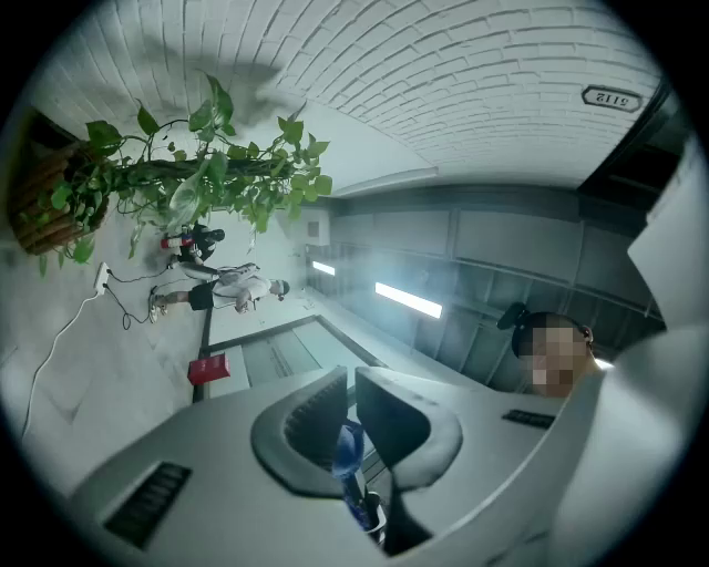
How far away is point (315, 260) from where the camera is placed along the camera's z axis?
528.1cm

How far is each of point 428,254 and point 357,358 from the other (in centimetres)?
211.4

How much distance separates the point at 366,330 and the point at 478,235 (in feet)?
8.752

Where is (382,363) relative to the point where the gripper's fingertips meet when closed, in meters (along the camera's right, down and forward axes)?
(0.465, 1.287, 2.432)

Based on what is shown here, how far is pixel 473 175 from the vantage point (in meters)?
1.409

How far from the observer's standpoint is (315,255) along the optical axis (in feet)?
17.342

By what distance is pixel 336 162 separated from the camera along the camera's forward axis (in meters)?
1.445

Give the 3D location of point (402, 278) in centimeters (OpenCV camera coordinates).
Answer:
(86.9, -5.9, 289.3)

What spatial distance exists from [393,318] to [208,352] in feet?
12.838

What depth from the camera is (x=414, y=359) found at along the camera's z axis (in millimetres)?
2618

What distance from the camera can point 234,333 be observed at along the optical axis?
3.187 meters

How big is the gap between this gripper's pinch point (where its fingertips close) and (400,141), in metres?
1.438

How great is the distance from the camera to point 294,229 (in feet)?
15.129

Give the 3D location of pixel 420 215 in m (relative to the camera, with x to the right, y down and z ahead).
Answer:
(0.903, -0.903, 2.089)

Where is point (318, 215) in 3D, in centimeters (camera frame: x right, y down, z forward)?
(-78.7, -149.0, 354.6)

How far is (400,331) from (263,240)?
4526 millimetres

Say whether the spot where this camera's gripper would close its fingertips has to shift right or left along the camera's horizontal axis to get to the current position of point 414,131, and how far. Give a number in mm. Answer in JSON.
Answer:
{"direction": "right", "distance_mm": 389}

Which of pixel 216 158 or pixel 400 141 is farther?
pixel 400 141

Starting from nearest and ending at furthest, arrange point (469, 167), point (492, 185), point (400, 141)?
point (400, 141)
point (469, 167)
point (492, 185)

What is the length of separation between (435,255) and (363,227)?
1.461 meters

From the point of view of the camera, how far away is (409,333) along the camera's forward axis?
2969 millimetres

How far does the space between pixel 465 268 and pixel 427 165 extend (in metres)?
1.418

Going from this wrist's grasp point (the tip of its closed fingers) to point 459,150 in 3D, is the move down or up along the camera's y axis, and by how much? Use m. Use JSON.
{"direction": "up", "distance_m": 1.073}

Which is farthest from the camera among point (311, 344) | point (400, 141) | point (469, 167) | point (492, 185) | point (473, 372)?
point (311, 344)

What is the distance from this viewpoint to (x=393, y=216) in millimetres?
2432

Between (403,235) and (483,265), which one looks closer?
(483,265)

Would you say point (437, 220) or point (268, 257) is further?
point (268, 257)
